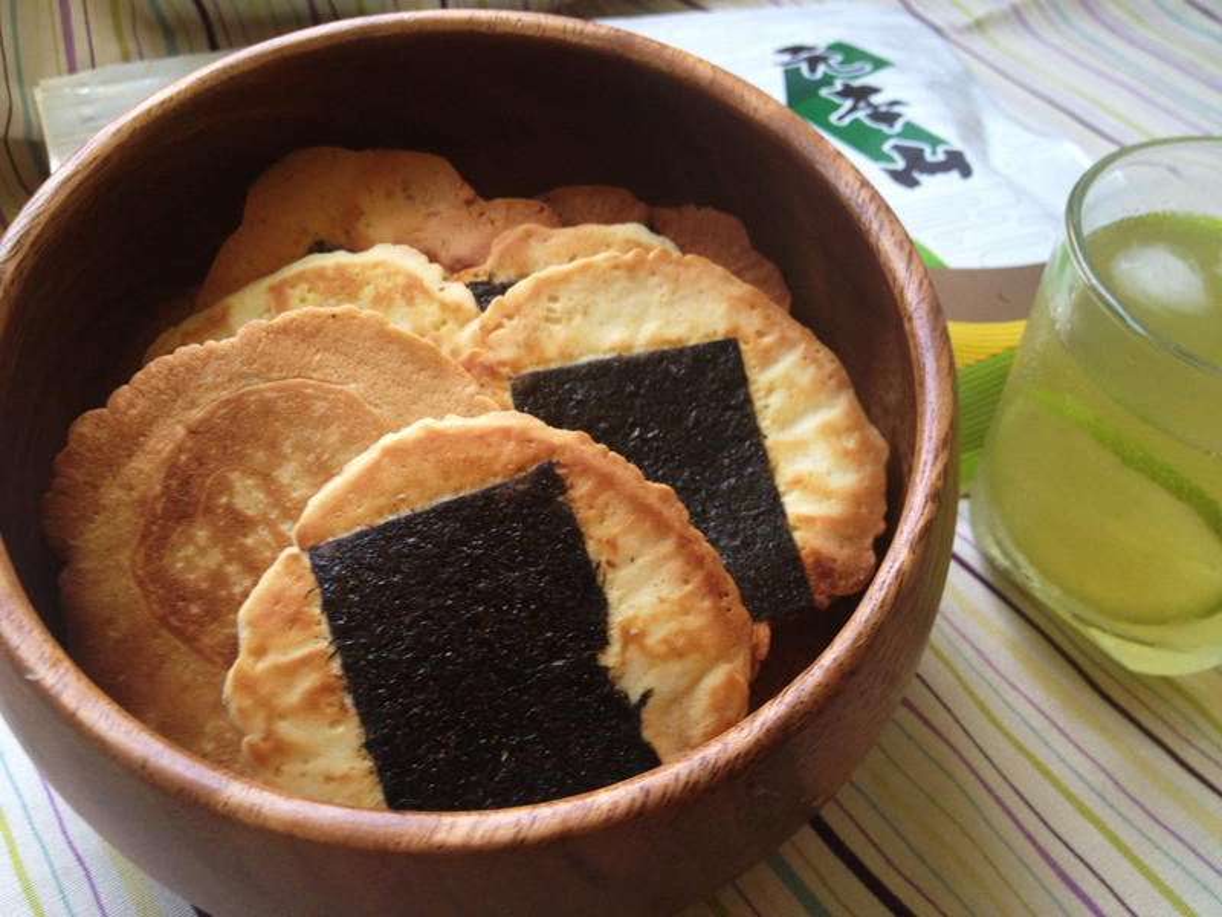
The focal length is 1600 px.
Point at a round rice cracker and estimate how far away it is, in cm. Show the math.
Position in the image: (620, 540)
Opposite edges: (240, 641), (721, 567)
Span in the image = sqrt((721 - 240)**2 + (641 - 567)**2) = 487 px
True span ~ 8.0 cm
Depth = focal length * true span / span in the image = 1600 * 8.0 / 487 = 26.3 cm
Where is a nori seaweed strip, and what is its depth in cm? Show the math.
Position in the image: (481, 650)
Opposite edges: (414, 512), (552, 797)
Span in the image = sqrt((552 - 414)**2 + (797 - 512)**2) = 317 px
True span ~ 5.0 cm
Depth = focal length * true span / span in the image = 1600 * 5.0 / 317 = 25.2 cm
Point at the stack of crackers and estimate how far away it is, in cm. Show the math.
Position in the image: (460, 489)
Opposite edges: (63, 557), (869, 428)
Span in the image = sqrt((869 - 63)**2 + (557 - 428)**2) = 816 px
True span ~ 13.9 cm
Depth = focal length * true span / span in the image = 1600 * 13.9 / 816 = 27.3 cm
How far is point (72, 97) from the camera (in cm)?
36.5
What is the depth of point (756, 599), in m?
0.280
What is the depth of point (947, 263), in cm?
38.6
